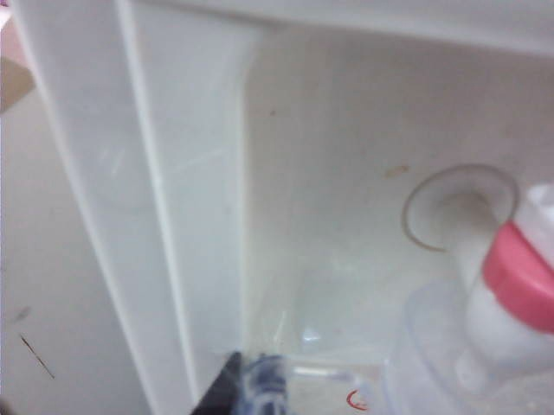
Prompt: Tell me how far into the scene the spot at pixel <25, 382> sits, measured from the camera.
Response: ~0.202 meters

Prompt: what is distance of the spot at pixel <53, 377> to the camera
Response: ~0.208 meters

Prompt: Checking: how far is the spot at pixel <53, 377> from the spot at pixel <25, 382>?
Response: ~0.013 meters

